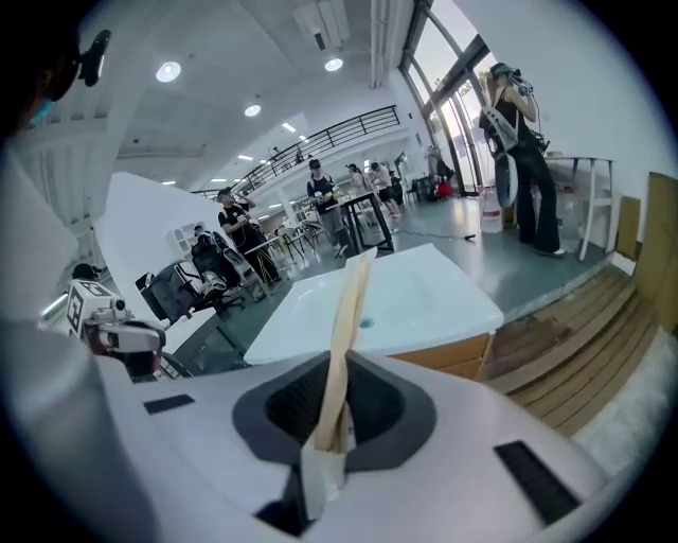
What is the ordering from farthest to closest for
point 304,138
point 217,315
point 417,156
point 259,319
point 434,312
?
point 304,138
point 417,156
point 259,319
point 217,315
point 434,312

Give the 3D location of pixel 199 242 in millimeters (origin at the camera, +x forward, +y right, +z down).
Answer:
(1902, -2092, -436)

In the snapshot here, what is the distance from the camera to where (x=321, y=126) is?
4.458m

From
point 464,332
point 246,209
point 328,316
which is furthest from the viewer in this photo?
point 246,209

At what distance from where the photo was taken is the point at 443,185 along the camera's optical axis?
342.6cm

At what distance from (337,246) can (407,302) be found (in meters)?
2.053

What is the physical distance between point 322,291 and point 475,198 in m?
4.012

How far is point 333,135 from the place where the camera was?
454.1 centimetres

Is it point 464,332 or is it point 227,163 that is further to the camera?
point 227,163

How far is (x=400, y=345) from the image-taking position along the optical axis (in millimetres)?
266

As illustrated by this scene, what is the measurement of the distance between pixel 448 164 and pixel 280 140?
564.8cm

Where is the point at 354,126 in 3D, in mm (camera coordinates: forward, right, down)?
(4345, 460, -4938)

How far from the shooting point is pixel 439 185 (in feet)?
11.548

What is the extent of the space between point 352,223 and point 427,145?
13.926 ft

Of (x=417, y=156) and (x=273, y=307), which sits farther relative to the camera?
(x=417, y=156)

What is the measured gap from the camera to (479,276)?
0.994 meters

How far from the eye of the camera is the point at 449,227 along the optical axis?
1.929 m

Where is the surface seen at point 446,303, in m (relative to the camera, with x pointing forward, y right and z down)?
(0.306, 0.228, 0.069)

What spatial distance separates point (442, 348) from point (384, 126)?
6.545 metres

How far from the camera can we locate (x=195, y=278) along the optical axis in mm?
1919

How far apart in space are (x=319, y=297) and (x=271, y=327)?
191mm

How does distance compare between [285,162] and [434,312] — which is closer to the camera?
[434,312]

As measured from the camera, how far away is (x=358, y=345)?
0.300m
